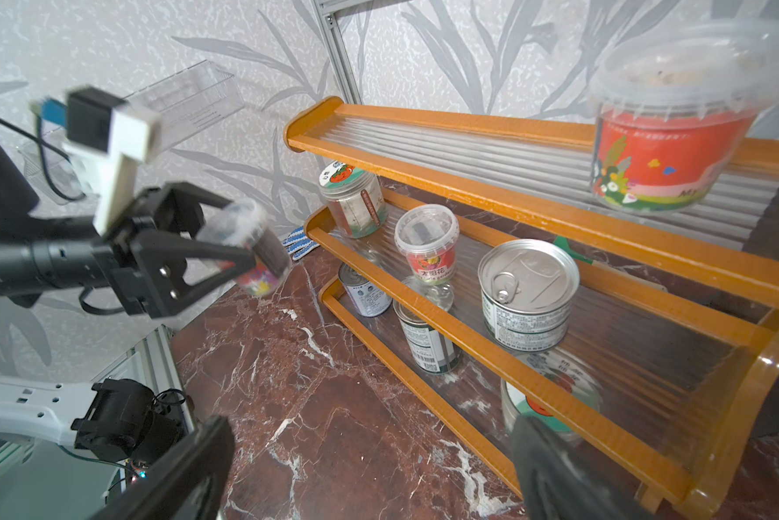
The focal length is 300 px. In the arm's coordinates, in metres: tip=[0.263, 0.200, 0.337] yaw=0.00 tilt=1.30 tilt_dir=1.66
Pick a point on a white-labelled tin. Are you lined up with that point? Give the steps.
White-labelled tin: pixel (369, 297)
Going straight down, the gripper lands: below the image
Error right in the image ≈ -0.090 m
Error up in the image ≈ 0.284 m
Image right, in the arm's axes = (cos(yaw), sin(yaw)) = (cos(0.00), sin(0.00)) = (1.000, 0.000)
Image up, in the arm's axes = (-sin(yaw), cos(yaw)) = (0.000, 1.000)
Move = error right * image right + error up * image up = -0.090 * (1.000, 0.000) + 0.284 * (0.000, 1.000) = (-0.090, 0.284) m
Target = tip + move = (0.263, 0.200) + (-0.090, 0.284) = (0.173, 0.484) m
Distance to move = sqrt((-0.090)^2 + 0.284^2) = 0.298 m
Lined up (within 0.02 m)? 0.298 >= 0.02, so no
